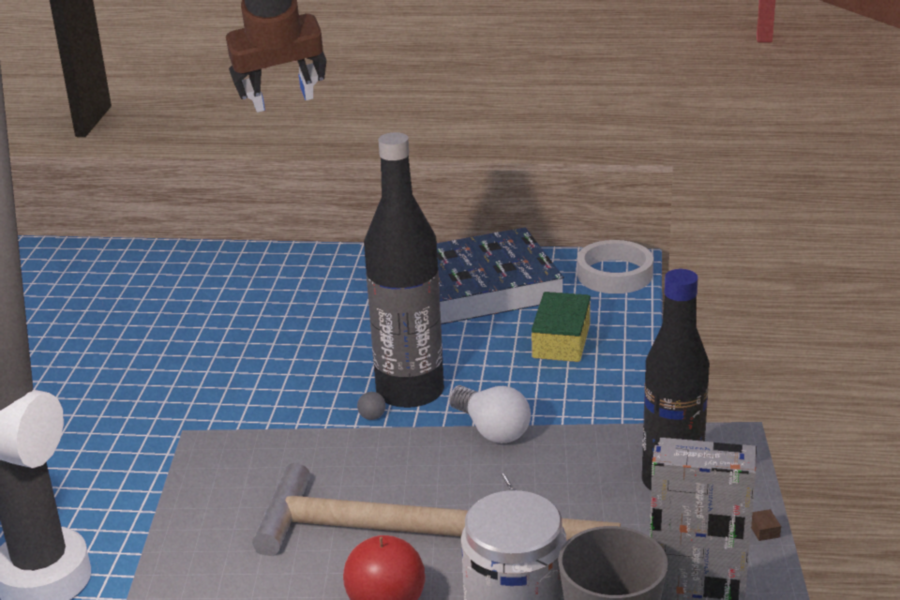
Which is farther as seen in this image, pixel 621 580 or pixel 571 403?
pixel 571 403

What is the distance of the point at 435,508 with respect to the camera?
1.357 metres

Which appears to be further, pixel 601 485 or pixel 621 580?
pixel 601 485

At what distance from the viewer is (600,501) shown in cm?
139.6

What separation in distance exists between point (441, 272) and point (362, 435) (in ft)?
0.992

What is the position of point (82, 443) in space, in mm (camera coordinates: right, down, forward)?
(-390, 153, 1516)

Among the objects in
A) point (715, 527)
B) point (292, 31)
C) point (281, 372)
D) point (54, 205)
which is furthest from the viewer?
point (54, 205)

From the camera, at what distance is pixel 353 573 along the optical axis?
124.0 cm

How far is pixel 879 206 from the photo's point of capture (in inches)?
138.25

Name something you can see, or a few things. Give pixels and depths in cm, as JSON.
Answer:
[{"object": "bulb", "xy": [494, 412], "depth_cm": 145.0}]

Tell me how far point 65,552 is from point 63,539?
0.040 feet

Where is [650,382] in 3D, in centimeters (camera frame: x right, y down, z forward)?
(18.9, 7.8, 134.9)

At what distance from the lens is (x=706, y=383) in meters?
1.346

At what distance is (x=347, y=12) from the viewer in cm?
492.4

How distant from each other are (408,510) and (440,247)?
0.514 meters

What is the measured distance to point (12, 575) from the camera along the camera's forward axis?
128.5 cm

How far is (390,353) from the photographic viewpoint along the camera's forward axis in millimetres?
1518

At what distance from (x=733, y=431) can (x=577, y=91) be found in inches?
112.07
